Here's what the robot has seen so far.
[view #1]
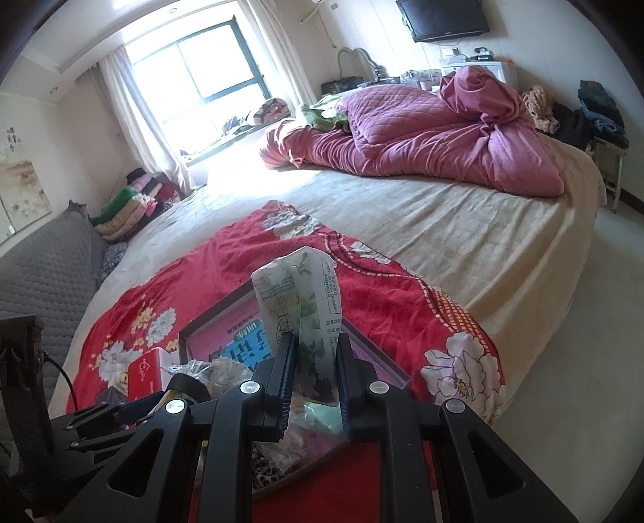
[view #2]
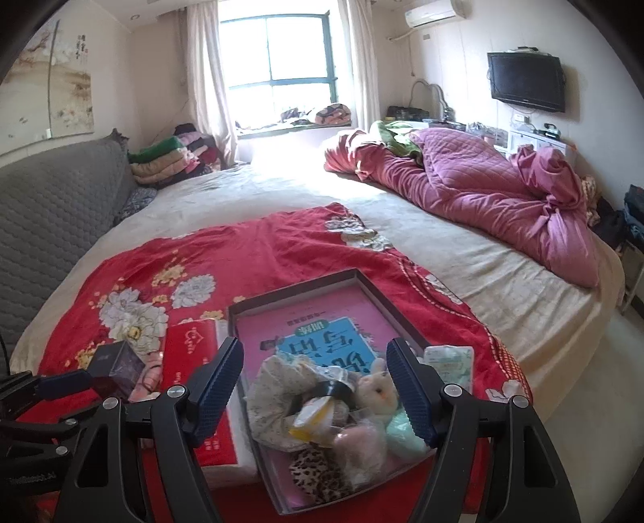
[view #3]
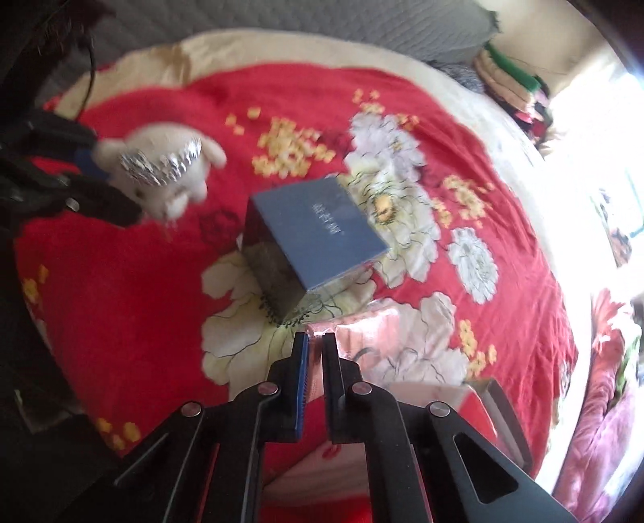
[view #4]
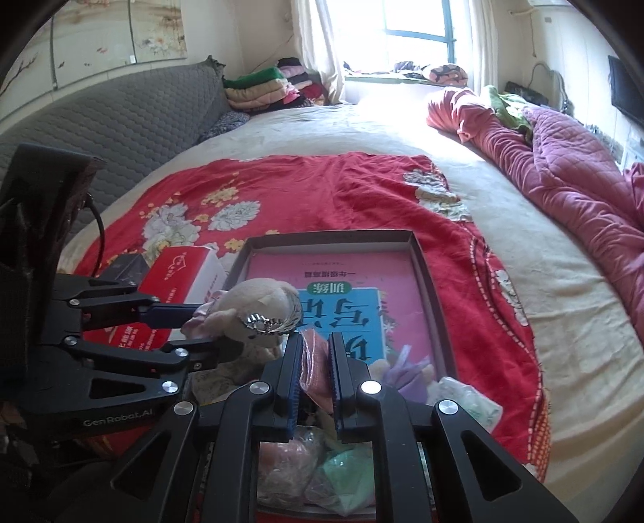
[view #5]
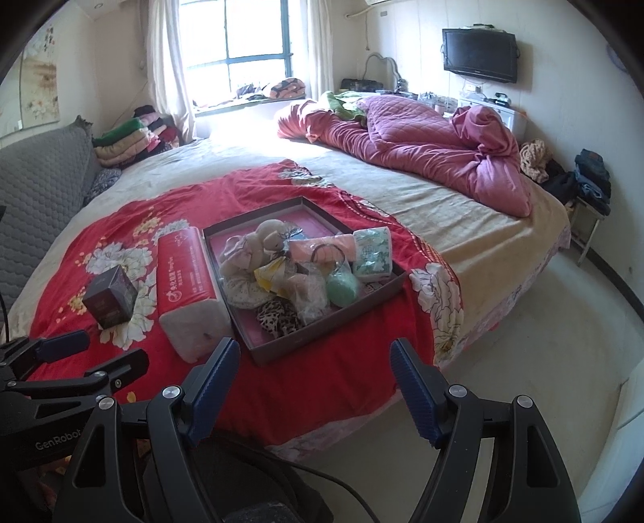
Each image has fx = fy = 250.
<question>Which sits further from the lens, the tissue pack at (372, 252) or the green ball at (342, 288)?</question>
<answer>tissue pack</answer>
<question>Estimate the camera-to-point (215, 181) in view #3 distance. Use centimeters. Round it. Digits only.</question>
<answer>20</answer>
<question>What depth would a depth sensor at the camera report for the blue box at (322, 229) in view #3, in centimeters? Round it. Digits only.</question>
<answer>15</answer>
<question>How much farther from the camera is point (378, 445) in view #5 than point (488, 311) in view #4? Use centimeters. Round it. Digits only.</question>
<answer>37</answer>
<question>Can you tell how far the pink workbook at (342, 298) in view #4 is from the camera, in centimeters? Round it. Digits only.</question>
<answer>28</answer>
